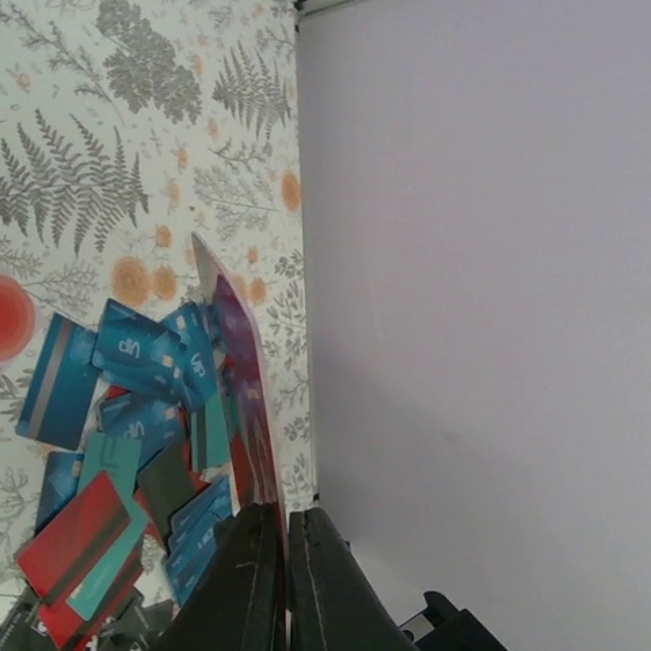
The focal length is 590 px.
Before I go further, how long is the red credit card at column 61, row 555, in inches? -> 3.3 inches
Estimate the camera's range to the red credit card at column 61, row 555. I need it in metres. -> 0.396 metres
